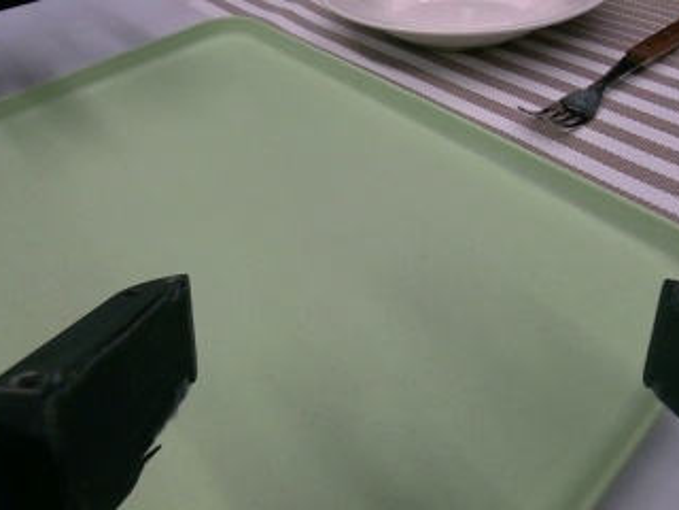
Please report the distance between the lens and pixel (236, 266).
Roughly 20.5 centimetres.
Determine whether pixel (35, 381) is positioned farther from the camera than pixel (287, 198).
Nope.
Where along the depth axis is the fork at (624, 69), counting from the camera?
Depth: 26.4 centimetres.
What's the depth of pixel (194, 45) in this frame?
Looks like 35.9 centimetres.
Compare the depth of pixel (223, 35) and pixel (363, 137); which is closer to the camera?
Pixel (363, 137) is closest.
